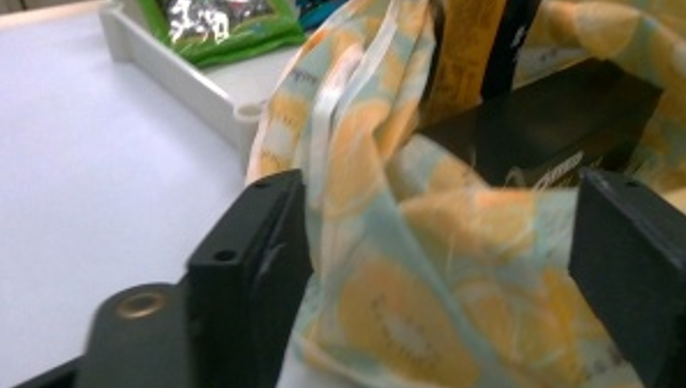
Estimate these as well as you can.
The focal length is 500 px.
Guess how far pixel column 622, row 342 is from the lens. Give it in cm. 7.8 centimeters.
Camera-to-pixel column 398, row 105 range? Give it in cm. 18.8 centimeters.
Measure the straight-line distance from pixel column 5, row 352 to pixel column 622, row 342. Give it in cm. 21.4 centimeters.
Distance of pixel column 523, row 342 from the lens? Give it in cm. 12.1 centimeters.
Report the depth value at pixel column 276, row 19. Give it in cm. 38.6 centimeters.
